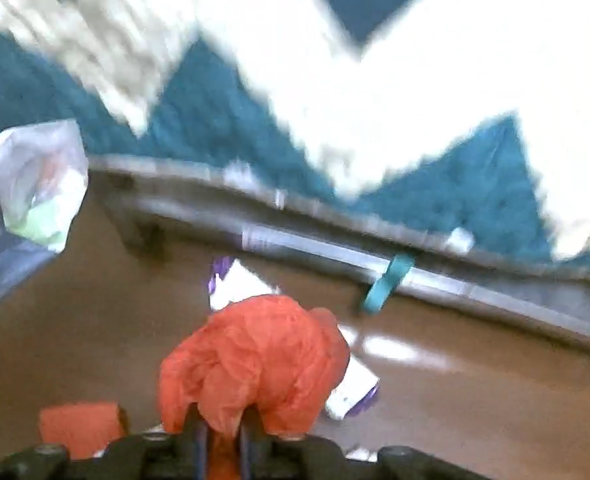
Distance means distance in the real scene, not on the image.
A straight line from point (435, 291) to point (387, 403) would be 0.128 metres long.
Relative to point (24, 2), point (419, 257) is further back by 0.194 metres.
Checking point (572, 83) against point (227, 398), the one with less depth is point (227, 398).
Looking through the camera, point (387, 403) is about 0.457 metres away.
